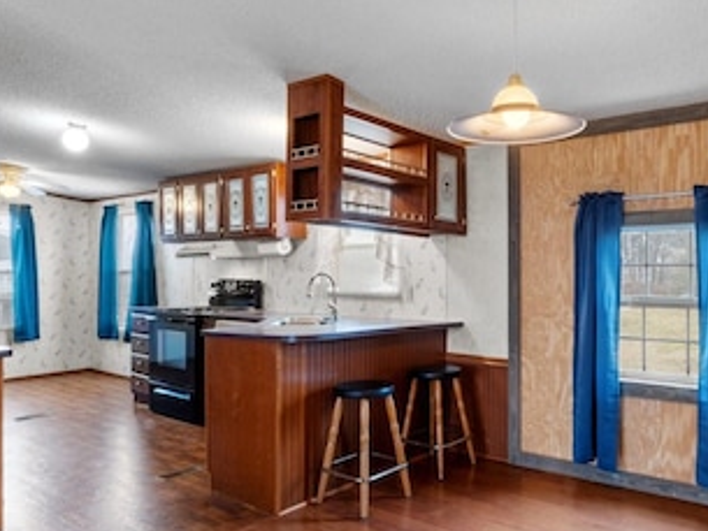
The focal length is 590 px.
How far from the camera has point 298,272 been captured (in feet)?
20.1

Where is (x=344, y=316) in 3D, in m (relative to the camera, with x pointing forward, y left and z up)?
(5.30, 0.02, -0.45)

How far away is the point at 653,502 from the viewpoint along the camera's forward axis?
3102 mm

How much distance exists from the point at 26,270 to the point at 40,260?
1.11 ft

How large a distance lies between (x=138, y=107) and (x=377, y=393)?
2538mm

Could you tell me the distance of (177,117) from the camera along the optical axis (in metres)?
4.41

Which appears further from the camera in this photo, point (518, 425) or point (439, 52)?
point (518, 425)

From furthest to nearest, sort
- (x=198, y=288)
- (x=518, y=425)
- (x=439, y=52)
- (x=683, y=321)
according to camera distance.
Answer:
(x=198, y=288), (x=518, y=425), (x=683, y=321), (x=439, y=52)

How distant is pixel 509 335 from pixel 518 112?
2.32 metres

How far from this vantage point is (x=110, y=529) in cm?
323

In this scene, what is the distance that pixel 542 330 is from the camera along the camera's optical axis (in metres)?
3.79

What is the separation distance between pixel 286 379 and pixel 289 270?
2.99 metres

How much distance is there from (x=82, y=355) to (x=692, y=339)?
769 cm

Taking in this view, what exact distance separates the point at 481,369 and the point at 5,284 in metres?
6.27

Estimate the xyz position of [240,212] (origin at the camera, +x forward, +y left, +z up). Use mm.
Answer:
(6036, 1006, 513)

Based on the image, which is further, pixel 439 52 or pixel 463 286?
pixel 463 286

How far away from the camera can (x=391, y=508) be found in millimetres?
3233

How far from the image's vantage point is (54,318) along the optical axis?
834 centimetres

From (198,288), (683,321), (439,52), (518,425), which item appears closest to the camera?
(439,52)

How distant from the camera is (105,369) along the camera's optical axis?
842 centimetres

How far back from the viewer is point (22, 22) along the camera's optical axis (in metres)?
3.03

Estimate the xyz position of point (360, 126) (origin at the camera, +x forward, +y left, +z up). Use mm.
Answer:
(3788, -91, 879)

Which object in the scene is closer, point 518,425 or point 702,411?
point 702,411
